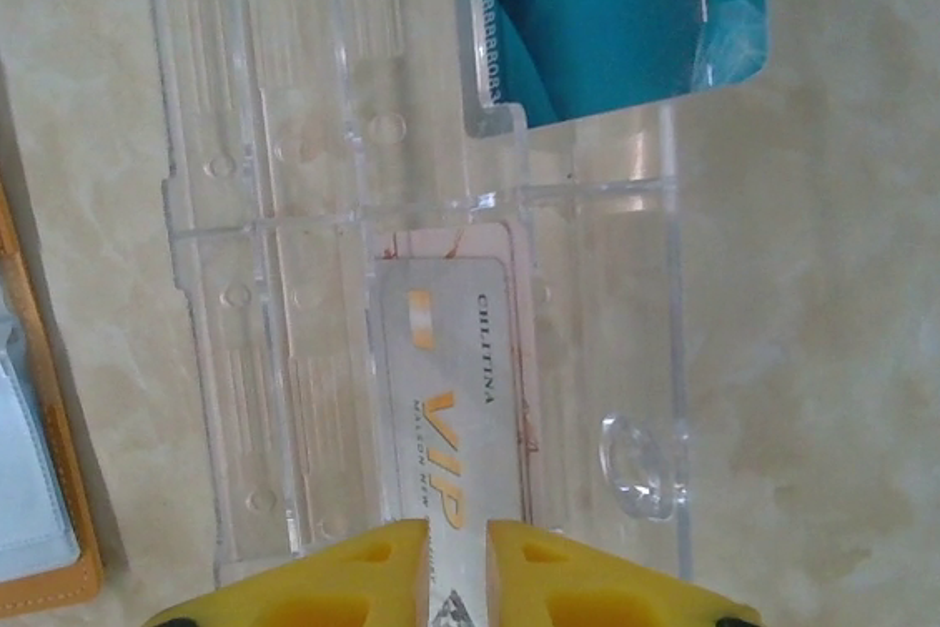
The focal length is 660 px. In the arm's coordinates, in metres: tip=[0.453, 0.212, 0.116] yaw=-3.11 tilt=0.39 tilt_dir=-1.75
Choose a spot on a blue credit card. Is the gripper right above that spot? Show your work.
Blue credit card: pixel (628, 5)
Spot straight below the gripper: (426, 403)
Error right in the image ≈ 0.025 m
Error up in the image ≈ 0.079 m
Image right, in the arm's axes = (cos(yaw), sin(yaw)) = (cos(-3.11), sin(-3.11)) = (-1.000, -0.032)
Image up, in the arm's axes = (-sin(yaw), cos(yaw)) = (0.032, -1.000)
Move = error right × image right + error up × image up = 0.025 × (-1.000, -0.032) + 0.079 × (0.032, -1.000) = (-0.022, -0.080) m
Goal = tip + move = (0.453, 0.212) + (-0.022, -0.080) = (0.431, 0.132) m
Length of the move = √((-0.022)² + (-0.080)²) = 0.083 m
Lined up (within 0.02 m)? 0.083 ≥ 0.02, so no
